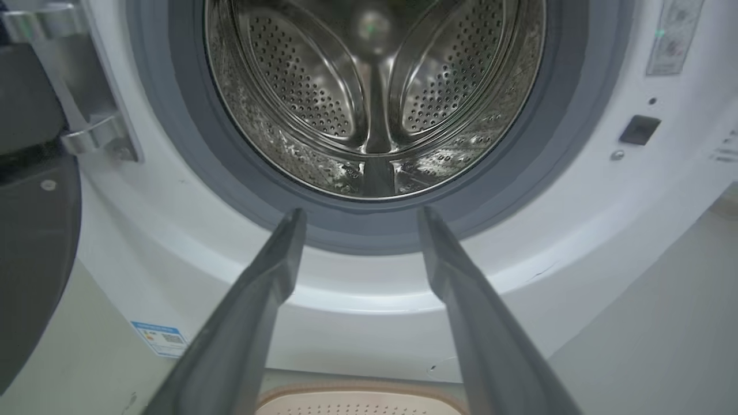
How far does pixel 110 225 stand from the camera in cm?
26.8

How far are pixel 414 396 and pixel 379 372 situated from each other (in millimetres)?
115

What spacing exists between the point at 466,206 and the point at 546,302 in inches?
6.12

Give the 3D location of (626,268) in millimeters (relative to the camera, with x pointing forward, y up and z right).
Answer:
(278, -70, 265)

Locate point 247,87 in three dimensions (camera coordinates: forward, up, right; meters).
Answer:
(0.572, 0.228, -0.242)

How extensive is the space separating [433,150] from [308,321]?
43.3cm

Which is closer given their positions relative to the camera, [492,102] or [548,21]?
[548,21]

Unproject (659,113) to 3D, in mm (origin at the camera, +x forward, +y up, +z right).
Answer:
(200, 65, 219)

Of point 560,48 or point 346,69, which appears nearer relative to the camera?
point 560,48

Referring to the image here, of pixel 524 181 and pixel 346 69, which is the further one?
pixel 346 69

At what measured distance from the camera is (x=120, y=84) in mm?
207

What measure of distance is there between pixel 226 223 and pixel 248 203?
0.134ft

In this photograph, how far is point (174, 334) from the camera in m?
0.402

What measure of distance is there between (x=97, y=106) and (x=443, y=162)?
0.510 meters

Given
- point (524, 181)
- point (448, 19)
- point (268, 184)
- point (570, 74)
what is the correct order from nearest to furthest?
point (570, 74) < point (524, 181) < point (268, 184) < point (448, 19)

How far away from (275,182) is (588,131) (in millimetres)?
297

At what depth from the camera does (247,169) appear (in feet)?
0.952

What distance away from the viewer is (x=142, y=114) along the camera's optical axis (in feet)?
0.725

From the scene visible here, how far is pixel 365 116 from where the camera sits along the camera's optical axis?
2.013ft

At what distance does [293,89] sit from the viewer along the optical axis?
1.963 ft

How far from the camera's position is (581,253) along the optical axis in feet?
0.875

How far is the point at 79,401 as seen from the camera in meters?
0.420

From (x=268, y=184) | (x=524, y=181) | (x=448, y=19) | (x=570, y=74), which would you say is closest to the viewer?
(x=570, y=74)
